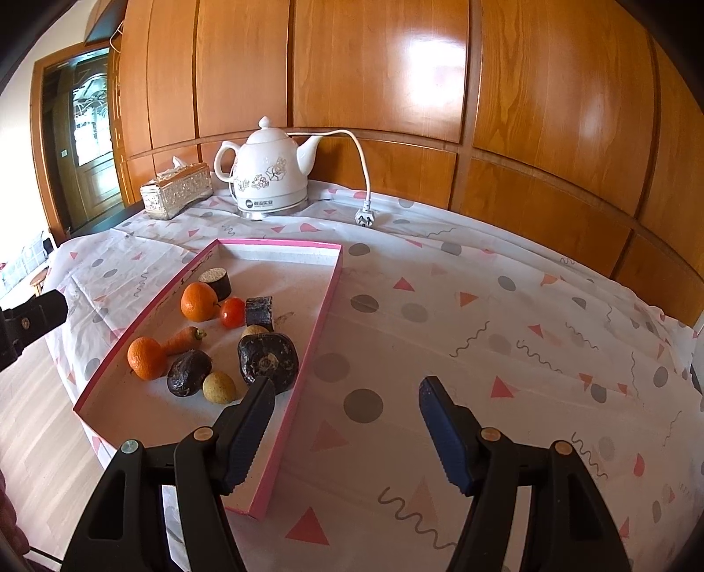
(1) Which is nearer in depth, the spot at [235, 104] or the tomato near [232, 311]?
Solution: It looks like the tomato near [232, 311] is nearer.
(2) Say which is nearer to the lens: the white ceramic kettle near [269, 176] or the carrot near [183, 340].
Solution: It looks like the carrot is nearer.
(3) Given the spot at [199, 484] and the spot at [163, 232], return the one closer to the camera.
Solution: The closer one is the spot at [199, 484].
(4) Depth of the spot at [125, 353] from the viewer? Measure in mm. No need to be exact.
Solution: Close to 201 mm.
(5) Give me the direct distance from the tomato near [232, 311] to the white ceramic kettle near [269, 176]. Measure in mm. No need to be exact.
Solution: Straight line: 306 mm.
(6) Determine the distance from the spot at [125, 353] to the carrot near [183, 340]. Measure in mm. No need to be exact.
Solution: approx 73 mm
